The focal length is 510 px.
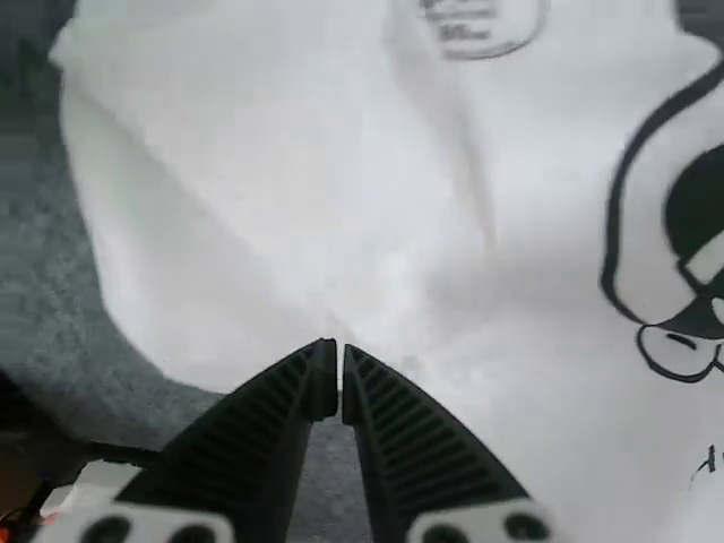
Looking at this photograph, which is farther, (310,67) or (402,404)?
(310,67)

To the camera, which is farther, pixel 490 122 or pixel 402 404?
pixel 490 122

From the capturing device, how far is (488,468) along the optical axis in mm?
88

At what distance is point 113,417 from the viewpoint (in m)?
0.237

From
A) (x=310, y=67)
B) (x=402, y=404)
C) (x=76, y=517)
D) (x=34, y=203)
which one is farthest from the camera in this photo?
(x=34, y=203)

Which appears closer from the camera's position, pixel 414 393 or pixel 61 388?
pixel 414 393

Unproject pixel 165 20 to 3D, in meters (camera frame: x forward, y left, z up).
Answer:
(0.139, 0.056, 0.068)

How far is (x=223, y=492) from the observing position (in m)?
0.082

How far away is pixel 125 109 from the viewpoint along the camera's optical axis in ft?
0.501

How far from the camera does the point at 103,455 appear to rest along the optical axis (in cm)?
25.1

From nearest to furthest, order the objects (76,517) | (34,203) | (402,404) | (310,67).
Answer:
1. (76,517)
2. (402,404)
3. (310,67)
4. (34,203)

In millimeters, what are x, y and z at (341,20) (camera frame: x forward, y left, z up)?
(134, 8, 66)

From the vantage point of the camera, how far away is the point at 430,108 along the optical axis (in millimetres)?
146

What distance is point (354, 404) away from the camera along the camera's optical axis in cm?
11.6

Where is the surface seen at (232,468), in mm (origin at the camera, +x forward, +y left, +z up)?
(87, 24, -34)

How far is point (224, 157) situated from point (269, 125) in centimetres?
1.9

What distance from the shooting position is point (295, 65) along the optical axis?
0.142m

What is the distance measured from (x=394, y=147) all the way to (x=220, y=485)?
10.4cm

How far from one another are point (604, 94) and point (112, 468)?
0.862 ft

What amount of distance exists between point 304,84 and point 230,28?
0.94 inches

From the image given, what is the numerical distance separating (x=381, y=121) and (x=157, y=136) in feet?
0.226

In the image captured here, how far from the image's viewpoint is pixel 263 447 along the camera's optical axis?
0.093m

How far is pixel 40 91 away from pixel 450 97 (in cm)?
12.2
